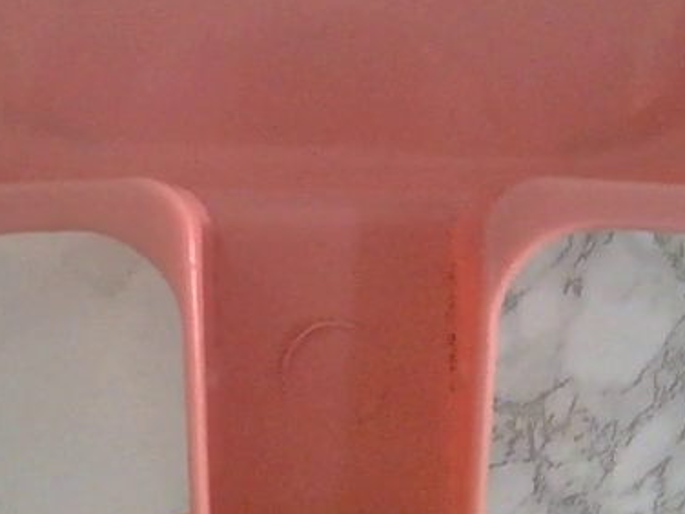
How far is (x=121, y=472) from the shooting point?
143 mm

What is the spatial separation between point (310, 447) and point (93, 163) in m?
0.049

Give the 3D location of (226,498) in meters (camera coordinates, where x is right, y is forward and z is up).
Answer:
(-0.010, 0.062, -0.022)

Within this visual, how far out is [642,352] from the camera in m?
0.146

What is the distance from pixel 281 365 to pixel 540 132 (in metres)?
0.050

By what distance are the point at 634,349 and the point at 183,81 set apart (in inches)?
4.12

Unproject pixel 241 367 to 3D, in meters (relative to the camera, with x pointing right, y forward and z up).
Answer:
(-0.009, 0.062, -0.010)

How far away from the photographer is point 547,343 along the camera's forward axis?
0.142 m

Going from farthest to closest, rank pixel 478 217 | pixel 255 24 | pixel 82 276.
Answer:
pixel 82 276 > pixel 255 24 > pixel 478 217

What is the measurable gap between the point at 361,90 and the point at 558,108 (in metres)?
0.025

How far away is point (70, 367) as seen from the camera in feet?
0.433

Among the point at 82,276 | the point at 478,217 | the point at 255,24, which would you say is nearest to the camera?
the point at 478,217

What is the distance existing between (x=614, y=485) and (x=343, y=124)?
11.5 centimetres

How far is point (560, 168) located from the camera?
0.298 ft

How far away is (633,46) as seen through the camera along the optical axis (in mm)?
93

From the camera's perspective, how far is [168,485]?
0.145 m

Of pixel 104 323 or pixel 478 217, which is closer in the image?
pixel 478 217

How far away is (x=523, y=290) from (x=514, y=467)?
0.044 metres

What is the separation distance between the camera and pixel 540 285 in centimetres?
13.7

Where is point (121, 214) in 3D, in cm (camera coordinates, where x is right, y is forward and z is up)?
(-1.7, 5.6, 0.3)

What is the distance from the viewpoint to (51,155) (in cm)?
9.0

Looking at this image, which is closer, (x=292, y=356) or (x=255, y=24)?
(x=292, y=356)

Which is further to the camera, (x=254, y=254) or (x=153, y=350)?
(x=153, y=350)
